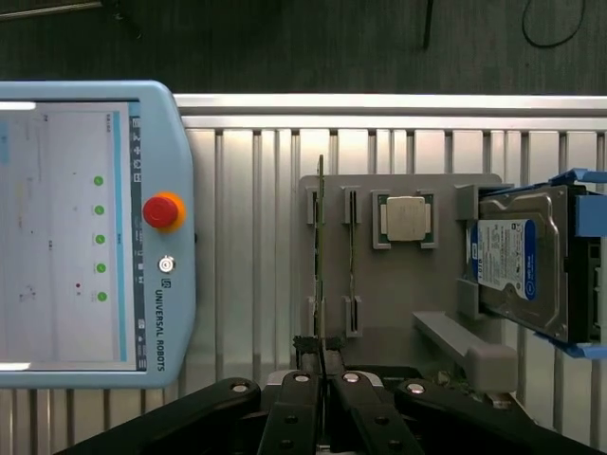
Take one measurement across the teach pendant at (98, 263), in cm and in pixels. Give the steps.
True size: about 29.4 cm
Edges: (98, 81), (98, 388)
Size in the image = 388 - 81 = 307 px
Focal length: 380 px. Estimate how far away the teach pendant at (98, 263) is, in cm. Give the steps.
Depth = focal length * true size / size in the image = 380 * 29.4 / 307 = 36.4 cm
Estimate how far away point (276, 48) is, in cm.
121.5
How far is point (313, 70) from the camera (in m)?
1.216
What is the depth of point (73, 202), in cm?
35.7
